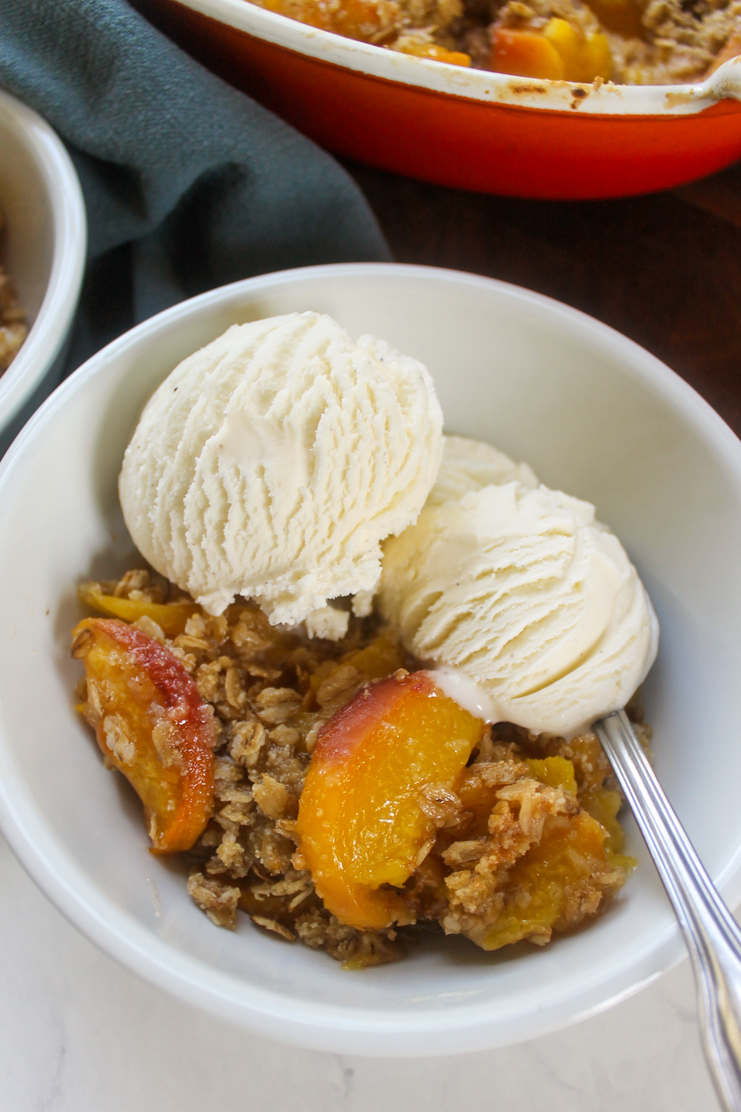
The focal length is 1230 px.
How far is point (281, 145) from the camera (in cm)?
26.8
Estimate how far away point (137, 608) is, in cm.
24.4
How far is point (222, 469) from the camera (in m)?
0.230
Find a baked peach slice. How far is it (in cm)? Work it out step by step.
Location: (379, 794)
Endpoints: (339, 918), (421, 672)
Size in the image = √((421 − 339)² + (918 − 672)²) = 259 px
Physical size ≈ 4.6 cm
Distance = focal length × physical size / size in the image = 1230 × 4.6 / 259 = 21.8 cm
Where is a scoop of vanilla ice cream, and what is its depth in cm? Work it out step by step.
Location: (281, 466)
Endpoints: (148, 560), (423, 368)
Size in the image = √((423 − 148)² + (560 − 368)²) = 335 px
Physical size ≈ 6.5 cm
Distance = focal length × physical size / size in the image = 1230 × 6.5 / 335 = 23.9 cm
